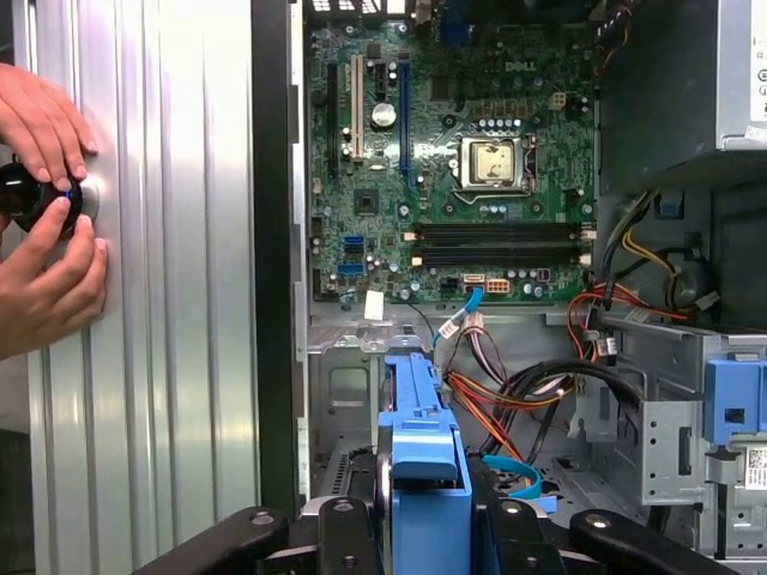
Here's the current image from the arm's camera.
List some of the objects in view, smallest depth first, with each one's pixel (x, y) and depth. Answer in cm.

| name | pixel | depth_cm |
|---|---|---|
| black cable bundle | [524, 382] | 37.3 |
| black cable bundle | [641, 206] | 39.0 |
| computer processor | [494, 165] | 40.2 |
| green motherboard | [440, 171] | 40.9 |

